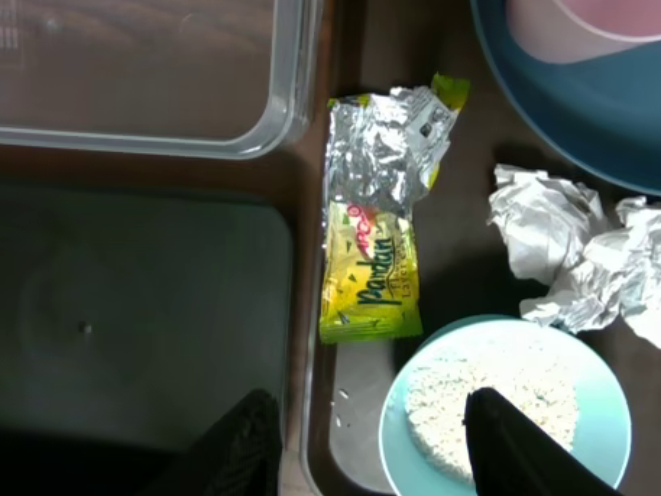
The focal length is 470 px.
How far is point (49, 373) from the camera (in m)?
0.288
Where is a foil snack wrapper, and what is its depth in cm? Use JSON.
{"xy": [378, 232], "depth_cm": 23.9}
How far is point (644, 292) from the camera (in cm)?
23.7
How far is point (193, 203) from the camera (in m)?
0.265
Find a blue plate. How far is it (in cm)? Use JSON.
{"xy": [596, 136], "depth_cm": 23.5}
